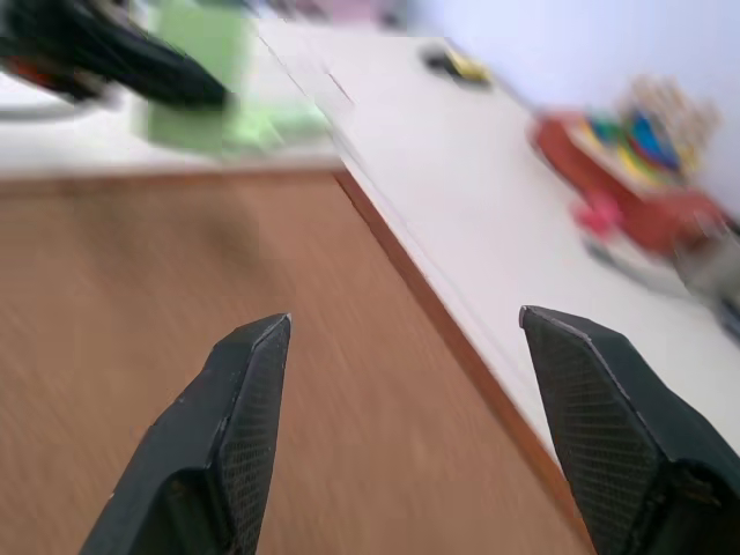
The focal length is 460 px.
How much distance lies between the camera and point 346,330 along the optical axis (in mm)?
303

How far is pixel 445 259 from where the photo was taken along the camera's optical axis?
40.2cm

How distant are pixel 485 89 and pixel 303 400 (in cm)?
66.4

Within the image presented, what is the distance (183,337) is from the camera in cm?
26.7

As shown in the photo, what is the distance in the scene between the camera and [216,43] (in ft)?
0.803

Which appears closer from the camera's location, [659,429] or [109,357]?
[659,429]

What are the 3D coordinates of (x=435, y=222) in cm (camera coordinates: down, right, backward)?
(-5.4, 6.8, -43.7)

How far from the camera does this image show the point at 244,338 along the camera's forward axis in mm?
82

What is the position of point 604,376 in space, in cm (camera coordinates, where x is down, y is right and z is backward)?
(1.5, 3.7, -7.0)

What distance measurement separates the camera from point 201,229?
33.4 cm

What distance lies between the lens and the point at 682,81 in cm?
56.3

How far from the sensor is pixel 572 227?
0.507 metres

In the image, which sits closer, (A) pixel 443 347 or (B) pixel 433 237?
(A) pixel 443 347

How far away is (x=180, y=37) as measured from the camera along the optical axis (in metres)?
0.241

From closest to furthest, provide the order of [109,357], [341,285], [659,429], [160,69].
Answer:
[659,429] → [160,69] → [109,357] → [341,285]

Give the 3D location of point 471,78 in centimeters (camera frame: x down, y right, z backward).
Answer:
(-32.9, 17.4, -74.1)

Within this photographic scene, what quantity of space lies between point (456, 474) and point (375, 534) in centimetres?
5.8

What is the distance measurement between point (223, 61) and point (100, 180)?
162 millimetres

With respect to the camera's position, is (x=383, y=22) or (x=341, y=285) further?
(x=383, y=22)

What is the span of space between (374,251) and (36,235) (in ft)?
0.765

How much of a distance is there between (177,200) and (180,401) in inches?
12.44

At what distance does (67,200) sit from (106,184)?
0.102 feet

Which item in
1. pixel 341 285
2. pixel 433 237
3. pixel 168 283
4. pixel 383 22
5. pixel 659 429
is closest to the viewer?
pixel 659 429
